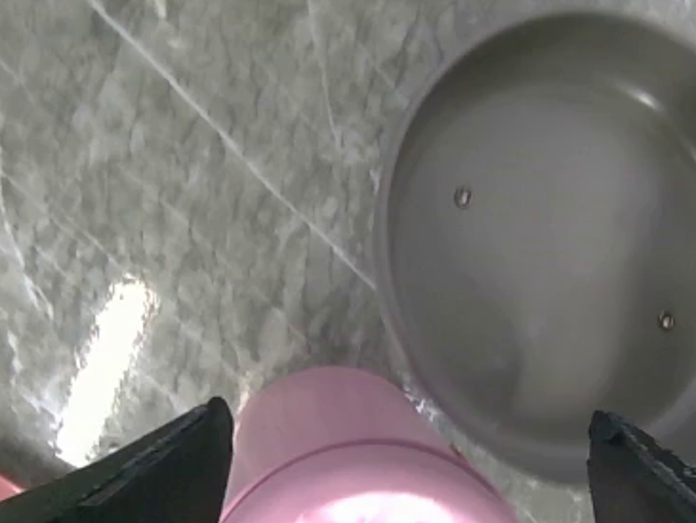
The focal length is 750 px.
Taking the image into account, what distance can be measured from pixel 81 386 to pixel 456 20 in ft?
0.805

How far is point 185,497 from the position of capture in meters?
0.125

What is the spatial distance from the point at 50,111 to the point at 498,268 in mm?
240

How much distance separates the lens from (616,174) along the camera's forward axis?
0.635 feet

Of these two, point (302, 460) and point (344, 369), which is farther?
point (344, 369)

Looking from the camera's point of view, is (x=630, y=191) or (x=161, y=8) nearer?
(x=630, y=191)

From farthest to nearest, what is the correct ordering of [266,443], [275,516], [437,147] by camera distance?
[266,443]
[275,516]
[437,147]

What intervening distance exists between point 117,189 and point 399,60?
0.467 ft

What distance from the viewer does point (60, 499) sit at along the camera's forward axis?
0.098 metres

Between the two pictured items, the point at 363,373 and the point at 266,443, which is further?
the point at 363,373

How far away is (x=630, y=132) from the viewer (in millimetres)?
194

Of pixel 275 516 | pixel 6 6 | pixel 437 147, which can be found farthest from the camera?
pixel 6 6

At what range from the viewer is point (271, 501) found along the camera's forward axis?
0.680ft

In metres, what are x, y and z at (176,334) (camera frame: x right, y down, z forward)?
(-0.079, 0.035, 0.357)

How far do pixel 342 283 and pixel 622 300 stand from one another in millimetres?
189

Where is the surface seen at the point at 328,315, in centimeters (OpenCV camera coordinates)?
(-0.9, 2.7, 36.4)

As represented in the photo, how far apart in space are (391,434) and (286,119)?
0.178m

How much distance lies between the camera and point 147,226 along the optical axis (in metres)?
0.354

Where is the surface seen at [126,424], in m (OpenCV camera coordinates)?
(-0.102, 0.077, 0.356)

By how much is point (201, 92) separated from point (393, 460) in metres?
0.209

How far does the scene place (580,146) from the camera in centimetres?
19.3

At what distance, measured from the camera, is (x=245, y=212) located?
1.174 ft

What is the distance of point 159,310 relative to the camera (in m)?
0.355
